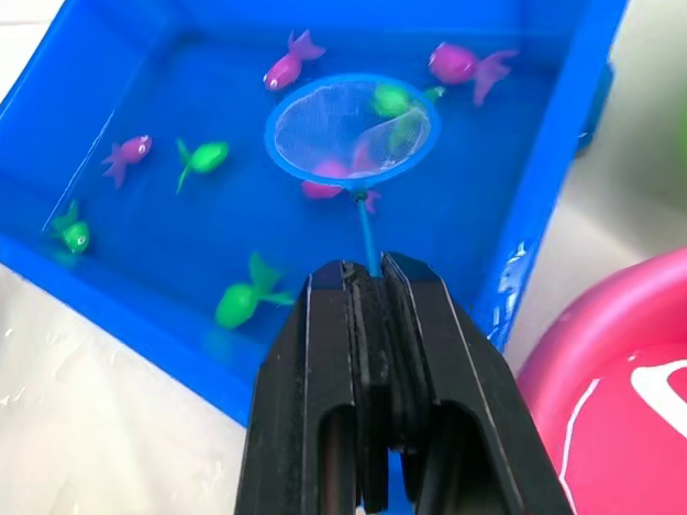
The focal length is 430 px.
Straight-line distance, pixel column 665, row 360 to pixel column 245, row 325 in millimetres? roughly 165 mm
distance camera pixel column 395, row 320
Give it in millimetres. roughly 70 mm
How far back from the lens is pixel column 245, row 325 in millimetres? roughly 201 mm
Tell me how much more distant pixel column 42, row 42 is than pixel column 172, row 501. Give it in millimetres. roughly 53 mm
Checking: how far is pixel column 620, row 399 from my camera right now in millimetres? roughly 145 mm
Tell me the distance from the camera to pixel column 357, row 493. Give it in millimetres. roughly 62 mm
Tell me how far into the scene pixel column 665, row 360 sits, measured from the camera. Give it in millimetres. roughly 144 mm
